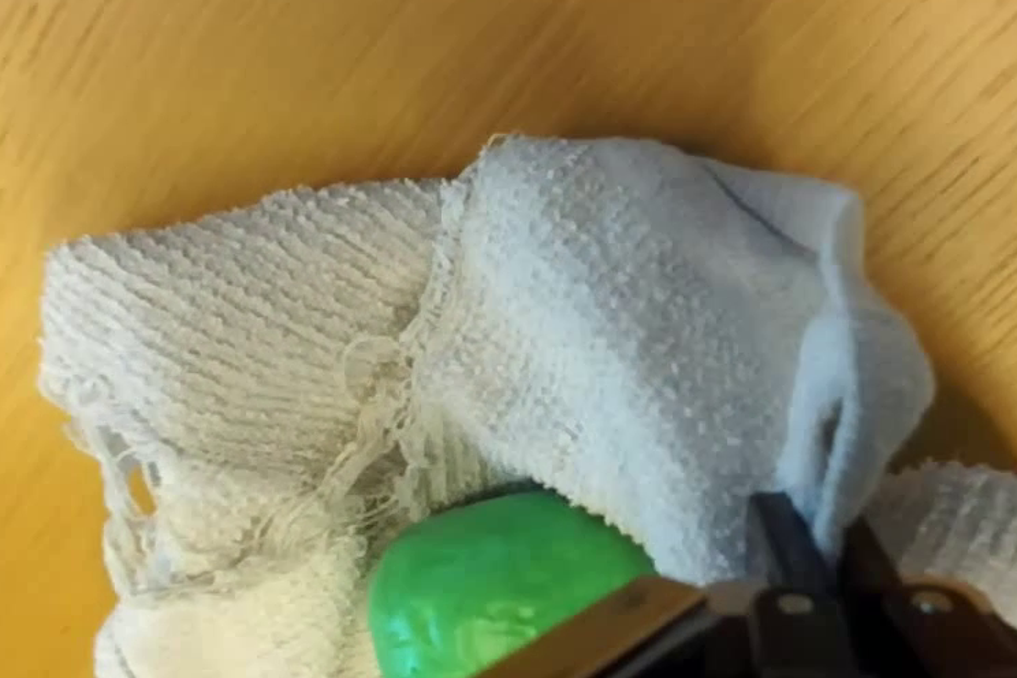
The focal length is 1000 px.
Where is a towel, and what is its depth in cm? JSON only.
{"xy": [588, 319], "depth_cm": 21.6}
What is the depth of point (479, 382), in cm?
24.6
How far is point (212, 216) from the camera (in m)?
0.240
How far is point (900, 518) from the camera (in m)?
0.181
